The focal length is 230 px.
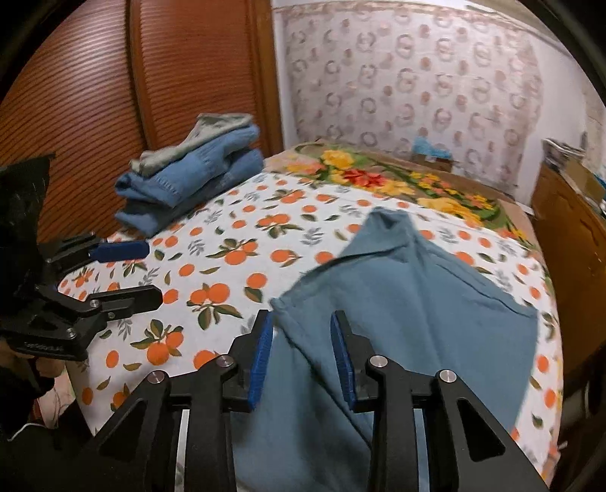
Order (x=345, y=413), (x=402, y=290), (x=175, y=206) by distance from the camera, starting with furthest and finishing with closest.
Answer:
(x=175, y=206) > (x=402, y=290) > (x=345, y=413)

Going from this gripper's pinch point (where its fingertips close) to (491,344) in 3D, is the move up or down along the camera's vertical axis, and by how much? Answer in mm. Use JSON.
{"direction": "down", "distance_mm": 42}

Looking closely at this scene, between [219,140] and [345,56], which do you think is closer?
[219,140]

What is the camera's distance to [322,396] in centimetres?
15.3

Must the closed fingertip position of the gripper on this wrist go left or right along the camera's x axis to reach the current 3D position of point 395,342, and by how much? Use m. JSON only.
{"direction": "right", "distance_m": 0.076}

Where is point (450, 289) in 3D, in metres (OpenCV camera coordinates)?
(0.150, 0.032, 0.203)

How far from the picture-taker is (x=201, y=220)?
0.347 m

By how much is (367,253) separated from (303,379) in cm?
14.1

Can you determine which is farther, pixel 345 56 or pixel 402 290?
pixel 345 56

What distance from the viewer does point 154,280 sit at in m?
0.269

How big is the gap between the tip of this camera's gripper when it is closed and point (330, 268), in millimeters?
117

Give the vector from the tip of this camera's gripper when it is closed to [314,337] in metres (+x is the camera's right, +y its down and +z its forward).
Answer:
(0.011, 0.028, 0.057)

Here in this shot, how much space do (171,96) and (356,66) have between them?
1433 millimetres

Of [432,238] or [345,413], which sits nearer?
[345,413]

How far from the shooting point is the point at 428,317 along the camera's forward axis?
183mm

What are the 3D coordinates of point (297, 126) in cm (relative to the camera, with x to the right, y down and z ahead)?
(-1.2, -118.1, 195.6)

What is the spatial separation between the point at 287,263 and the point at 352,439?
18.5cm

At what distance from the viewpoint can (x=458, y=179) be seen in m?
1.032

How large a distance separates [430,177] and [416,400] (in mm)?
1213

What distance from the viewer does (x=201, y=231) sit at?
12.78 inches

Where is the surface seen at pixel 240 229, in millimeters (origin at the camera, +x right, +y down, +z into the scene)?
(-78, -37, 315)

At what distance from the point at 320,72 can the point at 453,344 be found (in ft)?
6.907

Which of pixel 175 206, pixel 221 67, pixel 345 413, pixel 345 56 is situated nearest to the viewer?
pixel 345 413

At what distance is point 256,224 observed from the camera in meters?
0.318

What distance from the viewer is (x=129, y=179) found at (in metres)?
0.325

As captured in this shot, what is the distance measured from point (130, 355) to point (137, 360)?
1.3 cm

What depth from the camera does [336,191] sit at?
37.2 cm
